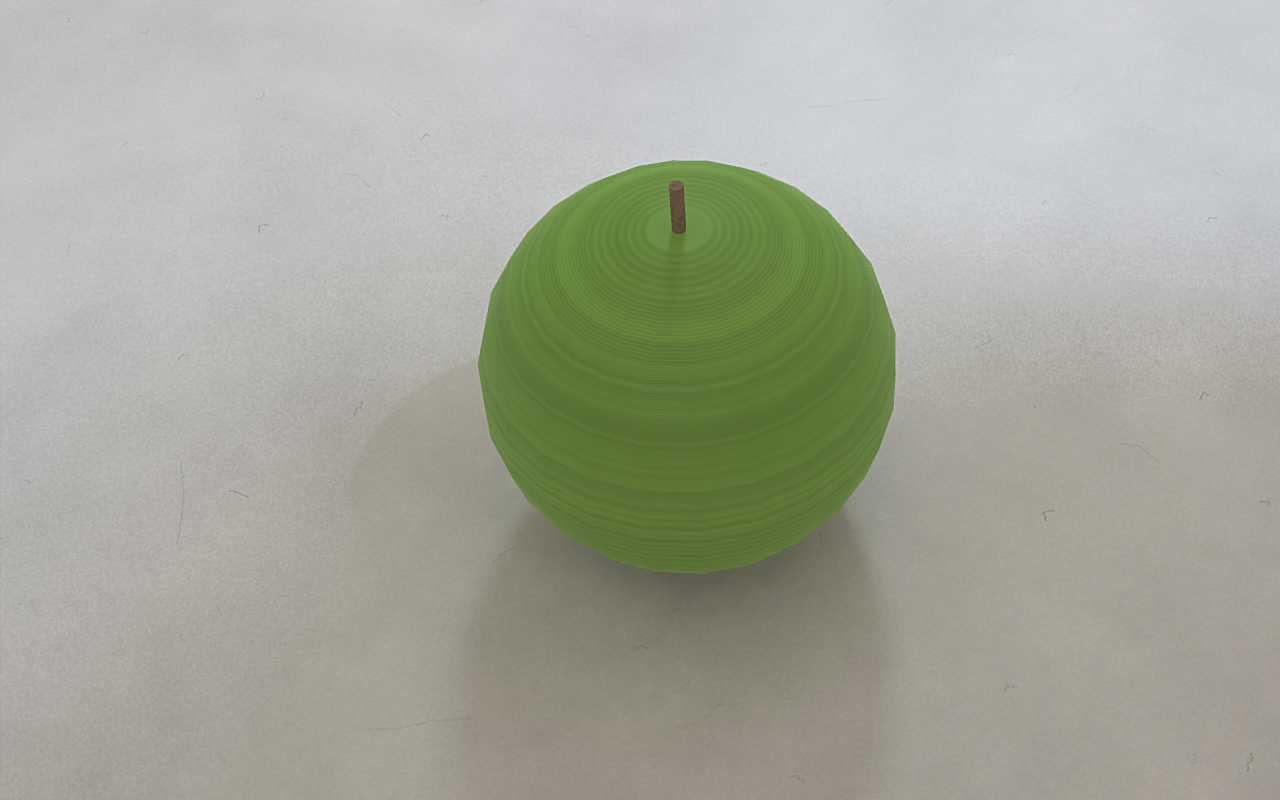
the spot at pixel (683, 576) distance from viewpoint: 36.8 cm
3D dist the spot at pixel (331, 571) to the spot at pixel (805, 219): 11.7 cm
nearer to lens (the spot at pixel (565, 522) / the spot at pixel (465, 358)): the spot at pixel (565, 522)
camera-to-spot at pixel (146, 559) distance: 37.9 cm
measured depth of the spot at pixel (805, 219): 33.7 cm
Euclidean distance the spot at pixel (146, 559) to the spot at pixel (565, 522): 9.2 cm
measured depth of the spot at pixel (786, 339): 32.2 cm
